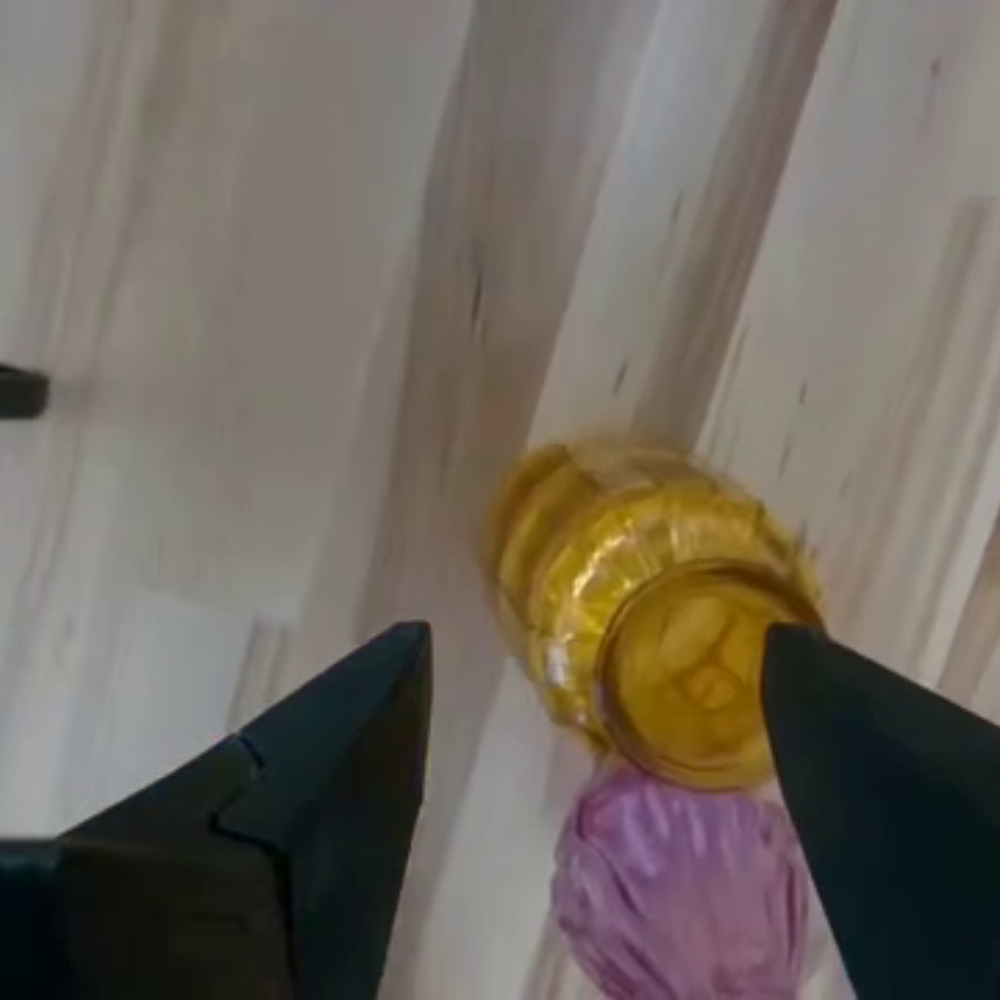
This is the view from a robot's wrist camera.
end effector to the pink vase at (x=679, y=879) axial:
6cm.
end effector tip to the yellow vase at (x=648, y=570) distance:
4cm.
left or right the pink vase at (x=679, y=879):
Right.
